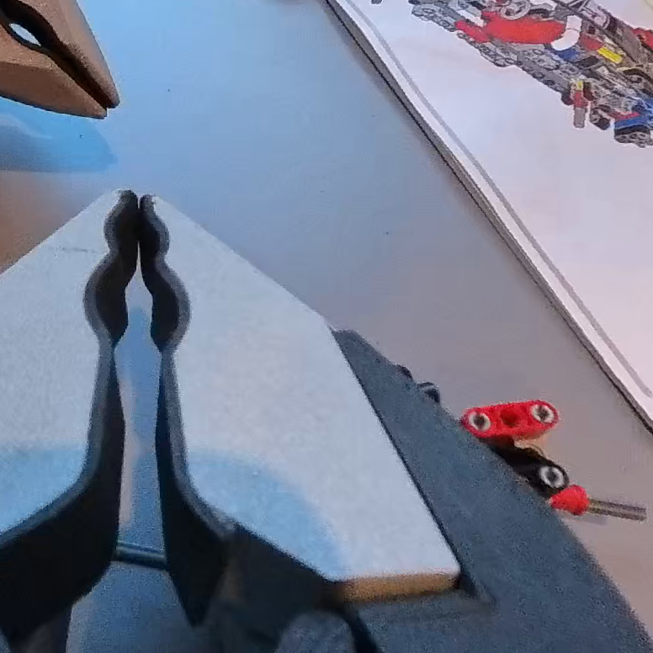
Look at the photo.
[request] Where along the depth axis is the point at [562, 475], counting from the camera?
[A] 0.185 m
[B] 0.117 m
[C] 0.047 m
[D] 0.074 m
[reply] A
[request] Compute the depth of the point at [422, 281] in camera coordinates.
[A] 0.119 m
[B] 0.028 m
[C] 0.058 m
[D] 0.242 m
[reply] D
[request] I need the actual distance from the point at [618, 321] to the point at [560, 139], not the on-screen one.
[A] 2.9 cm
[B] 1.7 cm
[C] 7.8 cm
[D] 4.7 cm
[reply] C
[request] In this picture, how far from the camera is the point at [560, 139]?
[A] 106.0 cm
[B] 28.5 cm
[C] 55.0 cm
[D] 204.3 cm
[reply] B
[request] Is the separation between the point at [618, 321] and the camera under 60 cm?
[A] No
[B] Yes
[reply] B
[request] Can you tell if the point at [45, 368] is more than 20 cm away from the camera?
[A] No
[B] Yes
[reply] A
